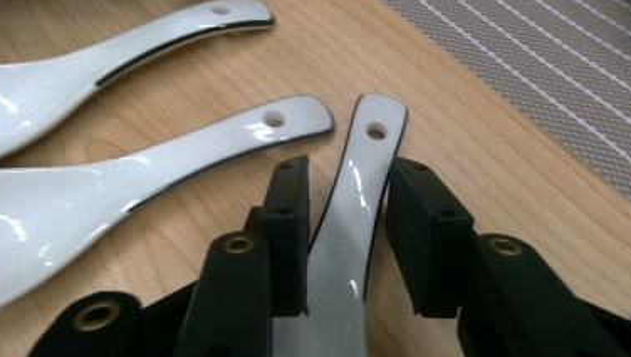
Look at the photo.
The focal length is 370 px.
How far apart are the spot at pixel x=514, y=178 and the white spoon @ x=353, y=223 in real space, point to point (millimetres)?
~60 millimetres
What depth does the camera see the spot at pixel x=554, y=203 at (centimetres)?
~11.5 centimetres
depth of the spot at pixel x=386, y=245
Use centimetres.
~9.9 centimetres
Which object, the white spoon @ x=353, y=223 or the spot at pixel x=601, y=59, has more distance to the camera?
the spot at pixel x=601, y=59
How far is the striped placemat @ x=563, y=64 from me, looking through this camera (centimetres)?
~13.7 centimetres
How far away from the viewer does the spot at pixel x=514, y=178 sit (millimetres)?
~118 millimetres
